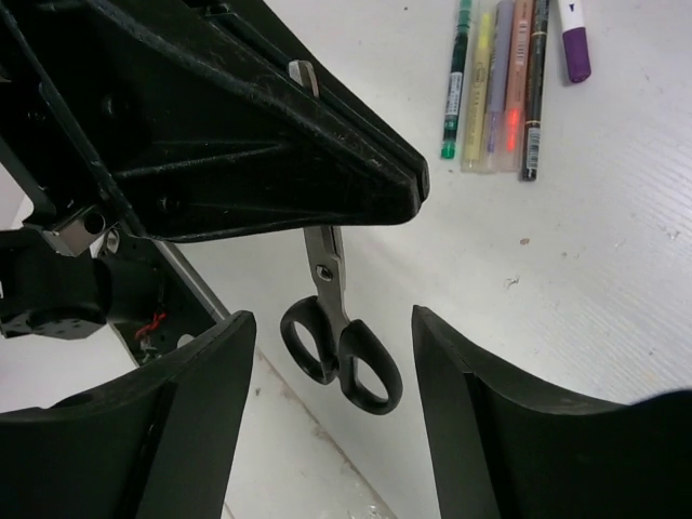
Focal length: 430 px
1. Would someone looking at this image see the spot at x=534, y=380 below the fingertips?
Yes.
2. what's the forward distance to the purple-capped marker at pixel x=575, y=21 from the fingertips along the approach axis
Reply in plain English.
Estimated 19.4 cm.
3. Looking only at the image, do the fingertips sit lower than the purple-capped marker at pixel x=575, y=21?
Yes.
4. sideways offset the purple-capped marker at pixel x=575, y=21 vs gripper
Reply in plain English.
Around 14.4 cm to the right.
